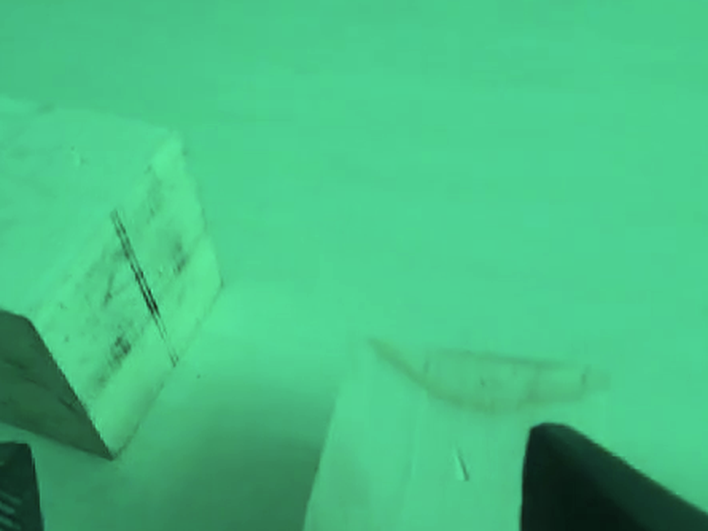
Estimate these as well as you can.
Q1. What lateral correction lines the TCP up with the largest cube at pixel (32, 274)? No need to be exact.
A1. Lining my fingers up with the largest cube at pixel (32, 274) takes a sideways move of 6 centimeters to the left.

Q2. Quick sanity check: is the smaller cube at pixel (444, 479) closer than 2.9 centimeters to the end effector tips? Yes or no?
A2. no

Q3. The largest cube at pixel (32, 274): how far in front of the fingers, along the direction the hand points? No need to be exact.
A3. Counting only the direction the gripper points, the largest cube at pixel (32, 274) is ahead of the jaw tips by 9 centimeters.

